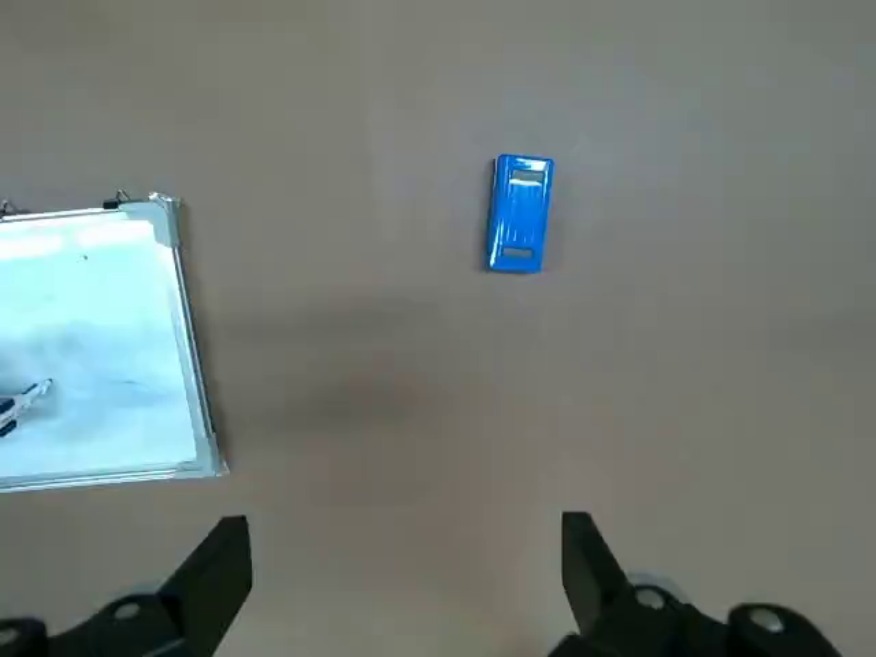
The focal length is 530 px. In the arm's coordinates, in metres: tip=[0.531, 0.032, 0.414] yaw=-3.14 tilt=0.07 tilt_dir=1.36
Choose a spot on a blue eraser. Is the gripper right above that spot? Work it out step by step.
Blue eraser: pixel (524, 177)
Where the gripper would land: (438, 313)
Error right in the picture: about 0.083 m
Error up in the picture: about 0.134 m
Picture right, in the arm's axes = (cos(yaw), sin(yaw)) = (cos(-3.14), sin(-3.14)) = (-1.000, -0.002)
Picture up, in the arm's axes = (-sin(yaw), cos(yaw)) = (0.002, -1.000)
Move = error right * picture right + error up * picture up = 0.083 * (-1.000, -0.002) + 0.134 * (0.002, -1.000) = (-0.083, -0.134) m
Target = tip + move = (0.531, 0.032) + (-0.083, -0.134) = (0.448, -0.102) m
Length of the move = sqrt((-0.083)^2 + (-0.134)^2) = 0.158 m
Lined up (within 0.02 m)? 0.158 >= 0.02, so no
